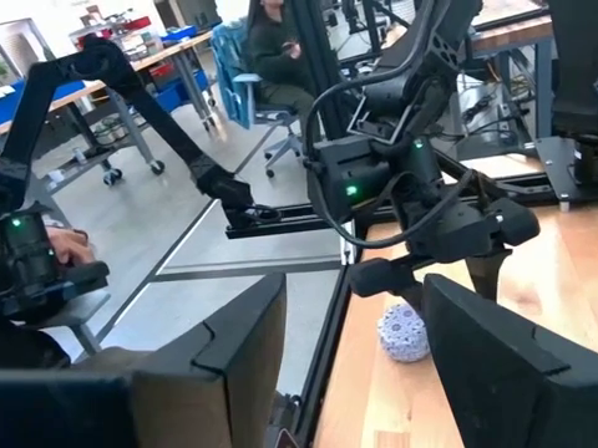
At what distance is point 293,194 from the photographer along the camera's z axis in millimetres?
2781

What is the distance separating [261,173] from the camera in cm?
328.6

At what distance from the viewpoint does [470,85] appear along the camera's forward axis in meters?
2.939

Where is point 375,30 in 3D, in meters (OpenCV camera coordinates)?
(0.363, -0.914, 1.880)

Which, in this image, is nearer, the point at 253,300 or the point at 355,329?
the point at 253,300

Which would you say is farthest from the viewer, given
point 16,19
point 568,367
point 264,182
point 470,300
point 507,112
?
point 16,19

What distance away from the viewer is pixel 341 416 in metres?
0.419

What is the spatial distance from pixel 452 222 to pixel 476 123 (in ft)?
7.848

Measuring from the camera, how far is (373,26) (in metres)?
1.854

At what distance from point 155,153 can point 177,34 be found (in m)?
1.538

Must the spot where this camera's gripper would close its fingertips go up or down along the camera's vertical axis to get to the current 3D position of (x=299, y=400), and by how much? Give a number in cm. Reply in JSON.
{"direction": "down", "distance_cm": 17.4}

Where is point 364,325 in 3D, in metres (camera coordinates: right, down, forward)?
(0.084, 0.129, 0.514)

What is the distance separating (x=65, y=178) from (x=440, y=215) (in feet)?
12.208

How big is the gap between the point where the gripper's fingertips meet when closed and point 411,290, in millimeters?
304

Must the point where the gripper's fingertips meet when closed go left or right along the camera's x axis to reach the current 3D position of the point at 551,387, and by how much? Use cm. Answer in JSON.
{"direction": "right", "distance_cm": 1.9}

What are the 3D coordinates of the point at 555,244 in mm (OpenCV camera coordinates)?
(342, 27, 520)

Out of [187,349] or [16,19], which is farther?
[16,19]

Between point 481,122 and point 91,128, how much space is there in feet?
10.757

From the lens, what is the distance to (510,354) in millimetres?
64

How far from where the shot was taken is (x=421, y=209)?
37.9 cm

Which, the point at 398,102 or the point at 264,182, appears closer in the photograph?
the point at 398,102

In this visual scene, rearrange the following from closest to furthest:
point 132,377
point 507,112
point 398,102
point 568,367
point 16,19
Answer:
point 132,377
point 568,367
point 398,102
point 507,112
point 16,19

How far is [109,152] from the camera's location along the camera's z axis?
12.259 ft

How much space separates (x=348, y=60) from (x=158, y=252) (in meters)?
1.685

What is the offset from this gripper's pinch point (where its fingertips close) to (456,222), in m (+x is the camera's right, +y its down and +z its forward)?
(0.123, -0.020, 0.242)

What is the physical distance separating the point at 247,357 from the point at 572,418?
0.156 feet

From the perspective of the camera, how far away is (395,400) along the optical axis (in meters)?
0.413
